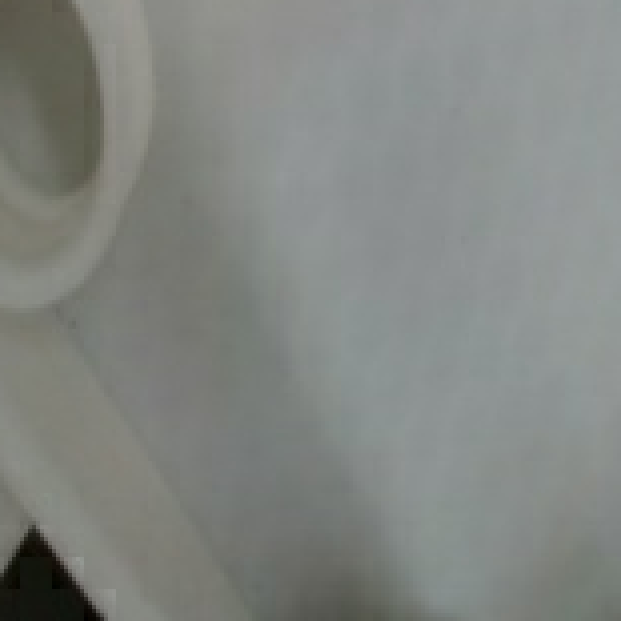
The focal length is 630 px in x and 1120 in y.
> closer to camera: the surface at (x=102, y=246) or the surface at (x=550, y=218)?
the surface at (x=102, y=246)
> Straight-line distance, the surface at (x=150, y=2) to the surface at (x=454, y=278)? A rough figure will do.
6cm
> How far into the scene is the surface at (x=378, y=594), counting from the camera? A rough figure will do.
14cm
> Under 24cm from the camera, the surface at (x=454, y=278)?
yes
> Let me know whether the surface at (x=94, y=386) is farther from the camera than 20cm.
no
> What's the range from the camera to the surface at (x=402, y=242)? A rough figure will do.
13cm
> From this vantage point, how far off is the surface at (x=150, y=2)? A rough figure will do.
11cm
